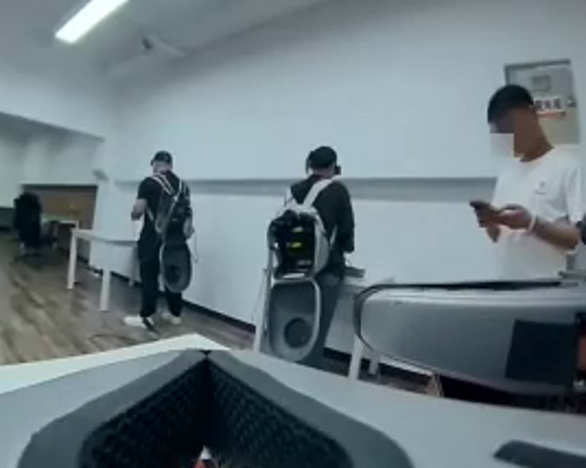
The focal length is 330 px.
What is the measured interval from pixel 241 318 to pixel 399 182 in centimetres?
187.2

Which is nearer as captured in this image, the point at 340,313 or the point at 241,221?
the point at 340,313

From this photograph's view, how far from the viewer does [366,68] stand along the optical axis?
2.543 m

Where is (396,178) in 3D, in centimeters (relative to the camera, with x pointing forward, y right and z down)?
(249.1, 78.0, -40.0)

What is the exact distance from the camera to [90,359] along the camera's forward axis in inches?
21.28

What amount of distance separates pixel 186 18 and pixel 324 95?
1.802 m

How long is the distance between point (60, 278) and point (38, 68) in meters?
2.773

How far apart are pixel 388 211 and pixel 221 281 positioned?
67.96 inches

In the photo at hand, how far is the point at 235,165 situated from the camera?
317.6 centimetres

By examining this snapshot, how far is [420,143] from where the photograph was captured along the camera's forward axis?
239.6cm

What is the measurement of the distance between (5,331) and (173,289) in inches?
55.67

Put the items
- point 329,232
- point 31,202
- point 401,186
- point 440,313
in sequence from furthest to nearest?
point 31,202
point 401,186
point 329,232
point 440,313

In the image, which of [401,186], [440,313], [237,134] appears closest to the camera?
[440,313]

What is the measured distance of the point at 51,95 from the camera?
326.0 cm

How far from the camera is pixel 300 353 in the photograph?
5.790 ft

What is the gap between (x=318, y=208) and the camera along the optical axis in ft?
6.230

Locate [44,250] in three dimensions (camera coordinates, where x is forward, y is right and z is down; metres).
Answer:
(4.434, -3.993, 0.381)

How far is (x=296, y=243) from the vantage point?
6.146ft

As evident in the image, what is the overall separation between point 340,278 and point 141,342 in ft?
5.153

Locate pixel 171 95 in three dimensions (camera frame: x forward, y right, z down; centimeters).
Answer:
(359.1, -142.4, -169.5)

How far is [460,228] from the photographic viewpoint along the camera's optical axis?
234.2 cm

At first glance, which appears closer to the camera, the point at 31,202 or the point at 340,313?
the point at 340,313

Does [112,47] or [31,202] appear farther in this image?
[31,202]
